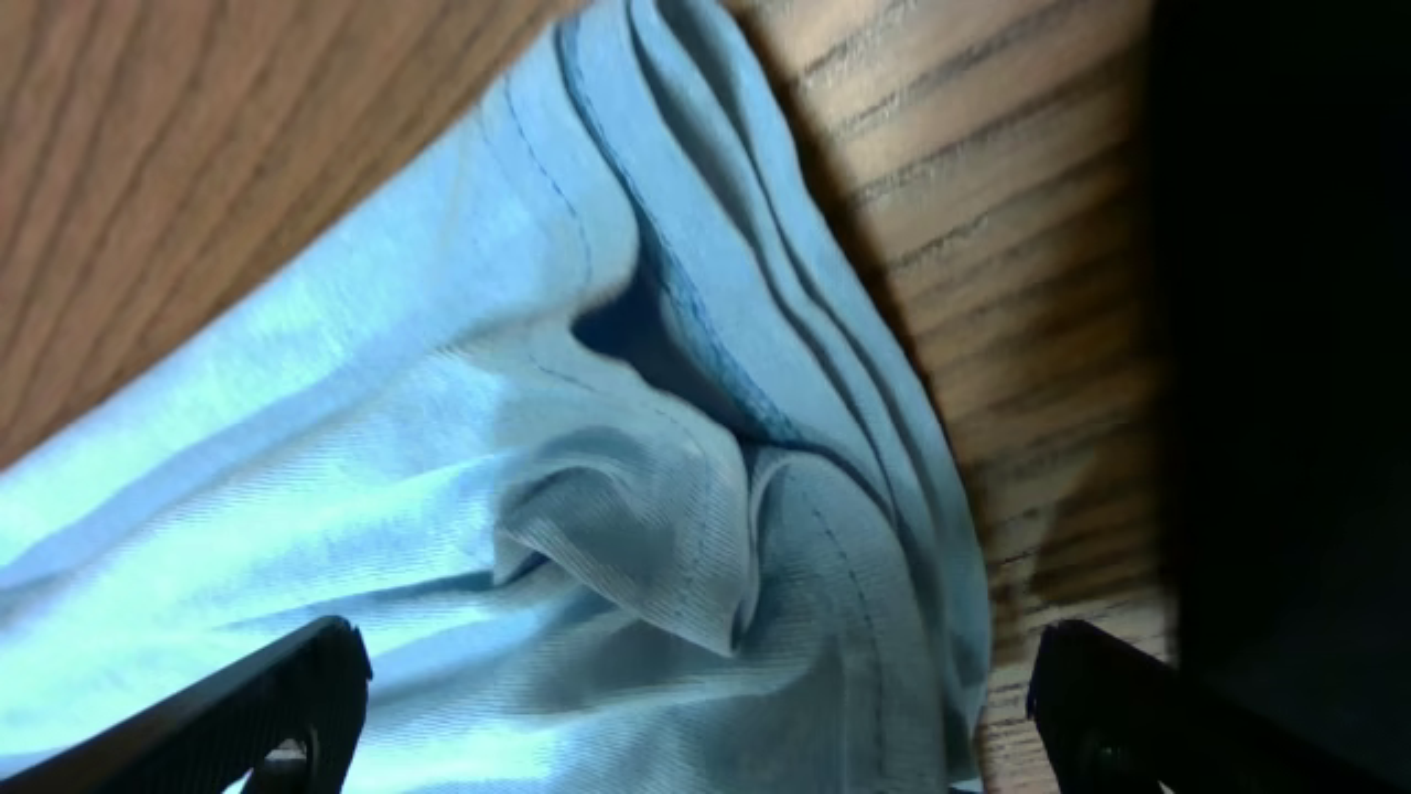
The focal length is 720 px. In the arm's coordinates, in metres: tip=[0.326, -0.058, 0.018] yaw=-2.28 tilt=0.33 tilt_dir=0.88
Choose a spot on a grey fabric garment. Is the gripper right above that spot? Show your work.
Grey fabric garment: pixel (545, 440)
Where the gripper would land: (739, 570)
Error right in the picture ≈ -0.034 m
Error up in the picture ≈ 0.015 m
Picture right, in the arm's axes = (cos(yaw), sin(yaw)) = (cos(-2.28), sin(-2.28)) = (-0.651, -0.759)
Picture up, in the arm's axes = (-sin(yaw), cos(yaw)) = (0.759, -0.651)
Move = error right · picture right + error up · picture up = -0.034 · (-0.651, -0.759) + 0.015 · (0.759, -0.651) = (0.034, 0.016) m
Goal = tip + move = (0.326, -0.058) + (0.034, 0.016) = (0.360, -0.042) m
Length of the move = √(0.034² + 0.016²) = 0.038 m
Lined up (within 0.02 m)? 0.038 ≥ 0.02, so no
